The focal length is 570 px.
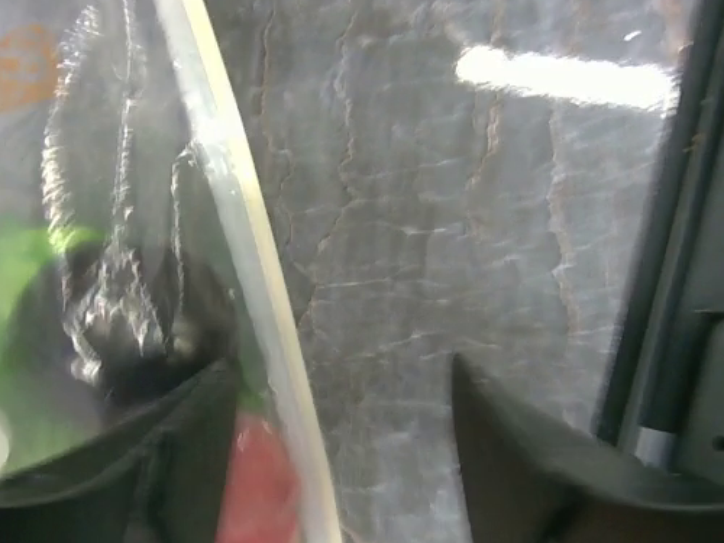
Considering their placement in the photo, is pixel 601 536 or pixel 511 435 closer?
pixel 601 536

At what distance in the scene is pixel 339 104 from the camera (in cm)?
23.3

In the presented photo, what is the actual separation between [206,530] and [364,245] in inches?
5.73

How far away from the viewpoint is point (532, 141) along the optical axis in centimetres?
22.6

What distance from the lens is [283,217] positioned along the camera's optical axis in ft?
0.782

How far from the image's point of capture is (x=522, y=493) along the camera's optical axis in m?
0.083

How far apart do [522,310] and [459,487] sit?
80 millimetres

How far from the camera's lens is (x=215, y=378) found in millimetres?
129

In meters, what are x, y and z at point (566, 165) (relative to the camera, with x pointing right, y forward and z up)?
(0.080, 0.226, 0.041)

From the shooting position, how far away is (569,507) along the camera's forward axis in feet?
0.227

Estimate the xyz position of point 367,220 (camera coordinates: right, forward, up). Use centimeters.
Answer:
(0.2, 23.5, 2.1)

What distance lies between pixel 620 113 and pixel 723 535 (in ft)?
0.688

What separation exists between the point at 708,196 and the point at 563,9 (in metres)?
0.091

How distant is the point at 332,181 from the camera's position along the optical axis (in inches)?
9.26

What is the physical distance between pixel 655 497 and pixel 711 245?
0.186 m

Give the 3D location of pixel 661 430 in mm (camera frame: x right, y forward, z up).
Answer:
(122, 229, -65)

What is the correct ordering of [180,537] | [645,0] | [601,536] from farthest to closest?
[645,0]
[180,537]
[601,536]

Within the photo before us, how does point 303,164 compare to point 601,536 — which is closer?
point 601,536

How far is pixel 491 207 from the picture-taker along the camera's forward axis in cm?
23.0

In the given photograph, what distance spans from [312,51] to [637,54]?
0.412ft

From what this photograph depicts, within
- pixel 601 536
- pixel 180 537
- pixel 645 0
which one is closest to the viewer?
pixel 601 536

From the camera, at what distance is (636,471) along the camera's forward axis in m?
0.086

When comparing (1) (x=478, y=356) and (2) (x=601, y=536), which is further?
(1) (x=478, y=356)
